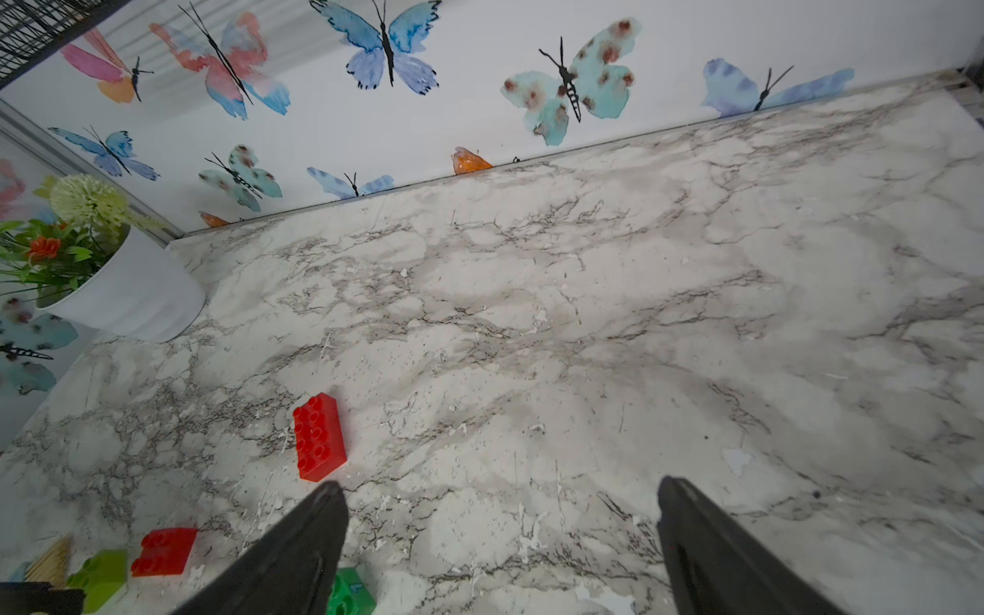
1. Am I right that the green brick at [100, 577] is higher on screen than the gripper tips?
no
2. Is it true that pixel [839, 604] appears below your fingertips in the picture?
yes
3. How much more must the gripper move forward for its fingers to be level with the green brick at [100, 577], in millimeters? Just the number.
104
